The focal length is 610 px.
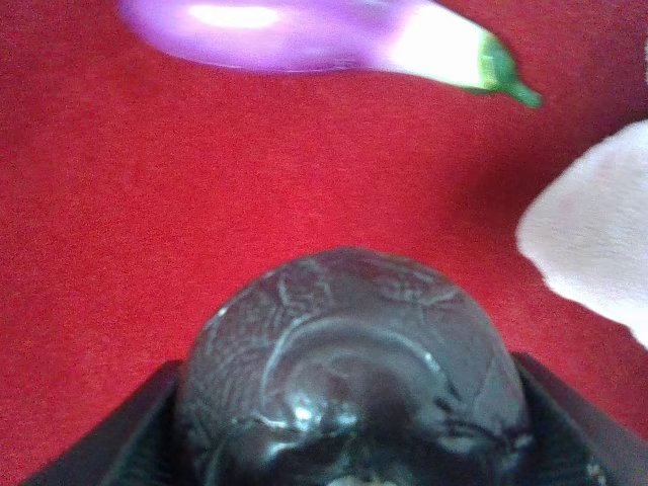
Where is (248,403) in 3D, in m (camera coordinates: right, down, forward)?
(-0.010, 0.022, 0.084)

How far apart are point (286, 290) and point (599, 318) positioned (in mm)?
286

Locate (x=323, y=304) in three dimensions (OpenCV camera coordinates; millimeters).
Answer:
(0, 10, 89)

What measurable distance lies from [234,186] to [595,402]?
223 mm

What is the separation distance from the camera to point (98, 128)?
334mm

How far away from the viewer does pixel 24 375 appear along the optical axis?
1.058 ft

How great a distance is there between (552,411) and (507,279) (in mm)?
251

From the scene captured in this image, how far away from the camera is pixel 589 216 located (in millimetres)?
274

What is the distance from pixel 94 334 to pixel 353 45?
0.201 meters

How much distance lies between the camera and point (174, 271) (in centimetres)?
33.0

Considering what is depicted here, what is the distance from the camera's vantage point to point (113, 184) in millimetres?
332

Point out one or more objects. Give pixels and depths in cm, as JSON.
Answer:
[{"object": "red cloth table", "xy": [153, 203], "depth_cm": 33.2}, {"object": "pink plush towel roll", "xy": [597, 244], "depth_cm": 27.0}, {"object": "glossy purple eggplant", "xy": [305, 34], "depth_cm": 30.7}, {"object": "dark brown-grey mottled ball", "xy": [349, 366], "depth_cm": 8.4}]

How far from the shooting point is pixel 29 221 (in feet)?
1.078

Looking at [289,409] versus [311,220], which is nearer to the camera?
[289,409]

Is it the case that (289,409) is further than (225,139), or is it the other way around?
(225,139)

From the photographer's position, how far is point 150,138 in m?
0.334

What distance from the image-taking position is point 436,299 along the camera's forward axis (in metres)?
0.094
